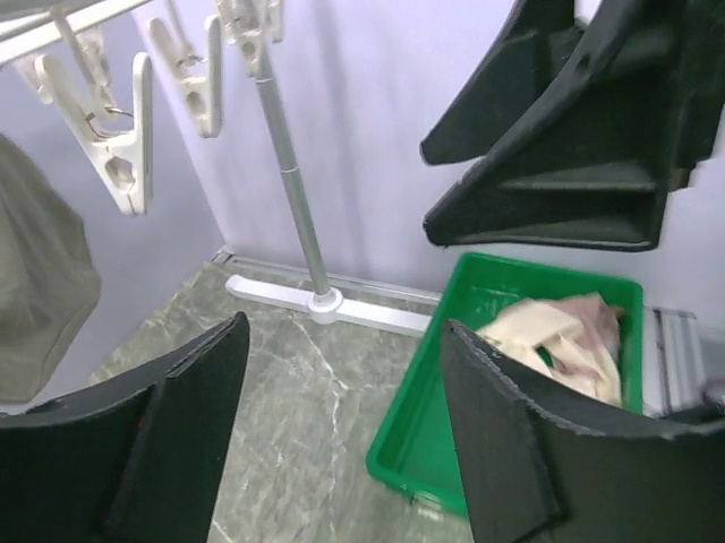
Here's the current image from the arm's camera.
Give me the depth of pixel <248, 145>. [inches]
~28.0 in
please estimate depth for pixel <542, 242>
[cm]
~16.0 cm
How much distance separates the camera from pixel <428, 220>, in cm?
~17.1 cm
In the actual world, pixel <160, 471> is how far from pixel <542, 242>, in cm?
~13.8 cm
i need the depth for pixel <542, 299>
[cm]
~65.1 cm
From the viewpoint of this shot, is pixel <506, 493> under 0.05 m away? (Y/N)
N
